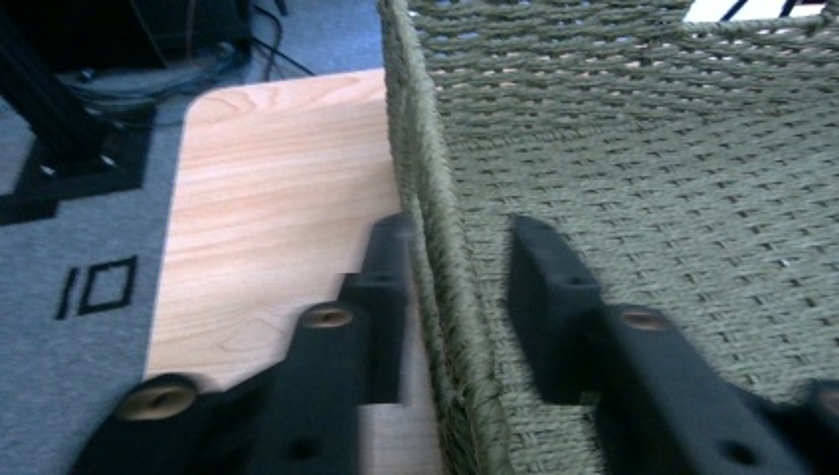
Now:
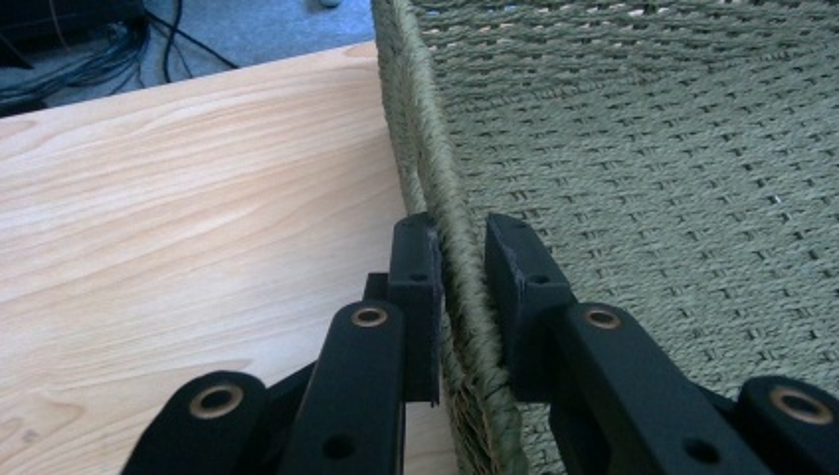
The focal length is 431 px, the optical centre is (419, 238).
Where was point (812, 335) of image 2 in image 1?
out of view
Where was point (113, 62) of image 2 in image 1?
[220, 76]
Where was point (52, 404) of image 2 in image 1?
hidden
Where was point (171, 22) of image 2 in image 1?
[272, 46]
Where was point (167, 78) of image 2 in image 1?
hidden
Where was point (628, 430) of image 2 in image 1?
on the gripper
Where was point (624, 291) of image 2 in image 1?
out of view
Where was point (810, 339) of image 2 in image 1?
out of view
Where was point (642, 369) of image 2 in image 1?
on the gripper
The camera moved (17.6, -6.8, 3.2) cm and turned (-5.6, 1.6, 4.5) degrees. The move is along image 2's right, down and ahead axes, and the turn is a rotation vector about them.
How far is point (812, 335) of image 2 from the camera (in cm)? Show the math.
In image 1: out of view, so can't triangulate
Depth ≈ 18.3 cm
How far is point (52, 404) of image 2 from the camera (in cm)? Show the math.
In image 1: hidden, so can't triangulate
Depth ≈ 18.5 cm
